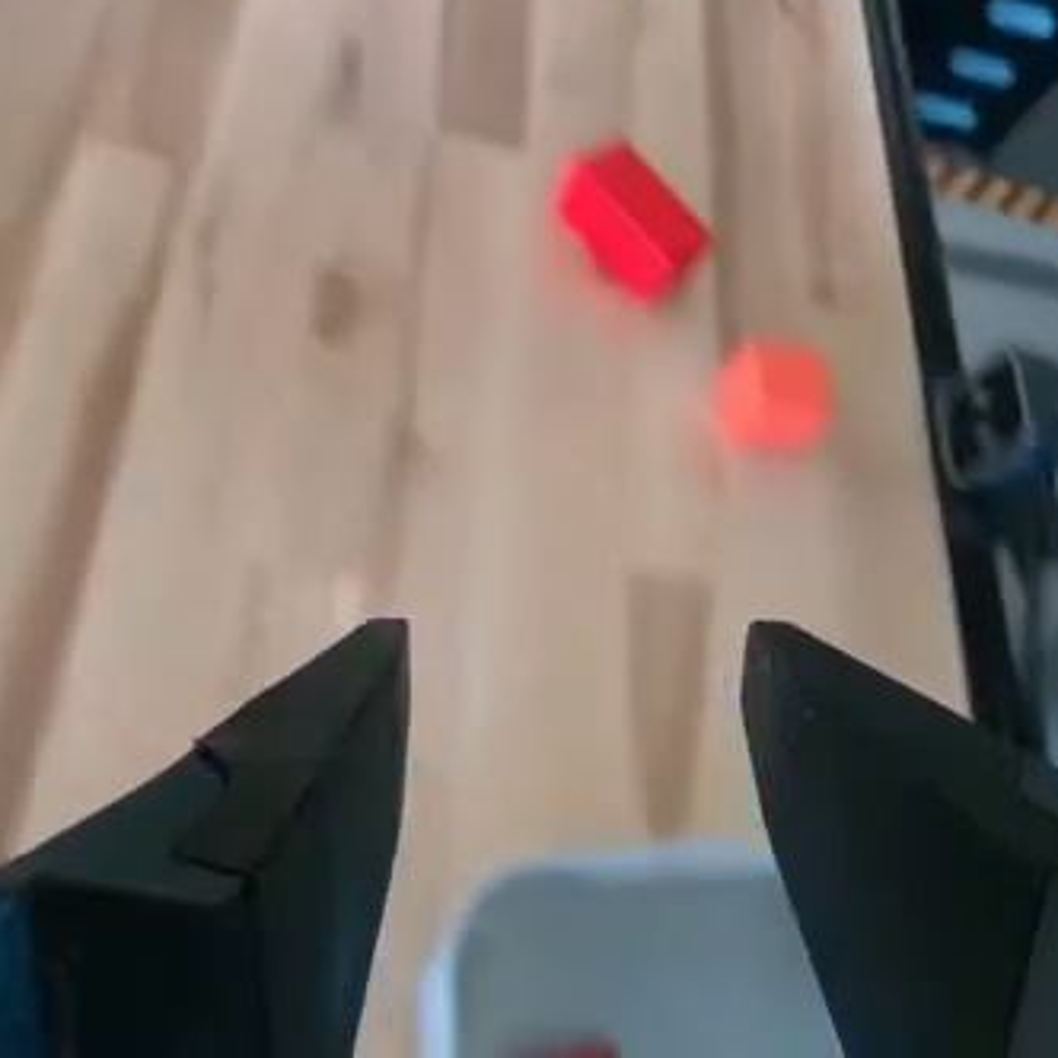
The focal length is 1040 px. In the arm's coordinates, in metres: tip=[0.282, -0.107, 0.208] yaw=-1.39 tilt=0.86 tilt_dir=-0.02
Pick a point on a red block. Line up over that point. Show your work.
Red block: pixel (645, 234)
Spot straight below the gripper: (365, 912)
Error right in the picture ≈ 0.094 m
Error up in the picture ≈ 0.250 m
Picture right, in the arm's axes = (cos(yaw), sin(yaw)) = (cos(-1.39), sin(-1.39)) = (0.180, -0.984)
Picture up, in the arm's axes = (-sin(yaw), cos(yaw)) = (0.984, 0.180)
Move = error right * picture right + error up * picture up = 0.094 * (0.180, -0.984) + 0.250 * (0.984, 0.180) = (0.263, -0.047) m
New position = tip + move = (0.282, -0.107) + (0.263, -0.047) = (0.545, -0.154) m
Length of the move = sqrt(0.263^2 + (-0.047)^2) = 0.267 m
Already lined up (within 0.02 m)? 0.267 >= 0.02, so no
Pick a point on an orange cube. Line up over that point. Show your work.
Orange cube: pixel (772, 377)
Spot straight below the gripper: (365, 912)
Error right in the picture ≈ 0.140 m
Error up in the picture ≈ 0.189 m
Picture right, in the arm's axes = (cos(yaw), sin(yaw)) = (cos(-1.39), sin(-1.39)) = (0.180, -0.984)
Picture up, in the arm's axes = (-sin(yaw), cos(yaw)) = (0.984, 0.180)
Move = error right * picture right + error up * picture up = 0.140 * (0.180, -0.984) + 0.189 * (0.984, 0.180) = (0.211, -0.104) m
New position = tip + move = (0.282, -0.107) + (0.211, -0.104) = (0.493, -0.211) m
Length of the move = sqrt(0.211^2 + (-0.104)^2) = 0.235 m
Already lined up (within 0.02 m)? 0.235 >= 0.02, so no
